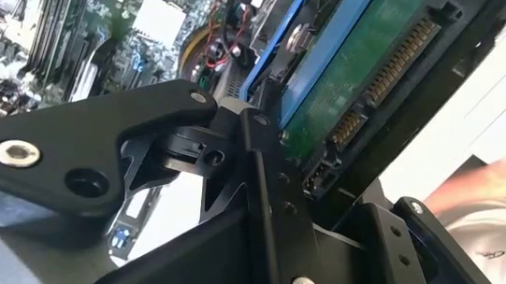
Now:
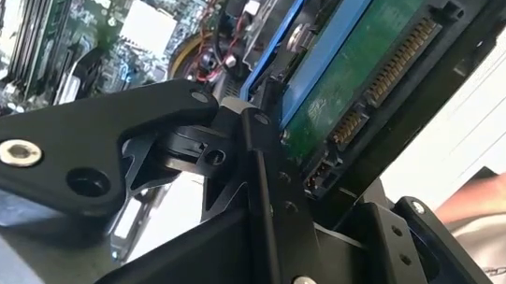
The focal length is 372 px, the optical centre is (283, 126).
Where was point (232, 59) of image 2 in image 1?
[237, 49]
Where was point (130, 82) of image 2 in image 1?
[141, 72]
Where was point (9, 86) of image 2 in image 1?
[29, 74]
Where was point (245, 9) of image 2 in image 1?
[252, 1]
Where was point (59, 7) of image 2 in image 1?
[77, 0]
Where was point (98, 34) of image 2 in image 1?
[112, 25]
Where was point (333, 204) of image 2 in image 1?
moved
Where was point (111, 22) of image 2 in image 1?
[125, 15]
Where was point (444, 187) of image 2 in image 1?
[437, 173]
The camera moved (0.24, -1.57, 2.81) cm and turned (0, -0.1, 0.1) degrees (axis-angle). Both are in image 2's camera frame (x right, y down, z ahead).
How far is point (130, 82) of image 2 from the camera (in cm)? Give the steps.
Match in image 1: (141, 72)
Lens distortion: small
Without the rotation = (141, 72) rotated by (0, 0.1, -0.1) degrees = (142, 72)
Shift in x = 142 - 130 = 12 px
Pixels from centre = 142 - 283 = -141 px
Depth = (focal length * move right - pixels from centre * move ahead) / shift = (372 * 0.24 - (-141) * 2.81) / 12 = (89.28 - (-396.21)) / 12 = 485.49 / 12 = 40.5 cm
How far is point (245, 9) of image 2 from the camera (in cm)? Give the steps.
Match in image 1: (252, 1)
Lens distortion: small
Without the rotation = (252, 1) rotated by (0, 0.1, -0.1) degrees = (252, 1)
Shift in y = 1 - 9 = -8 px, too small to triangulate
Estimated depth: about 31.4 cm
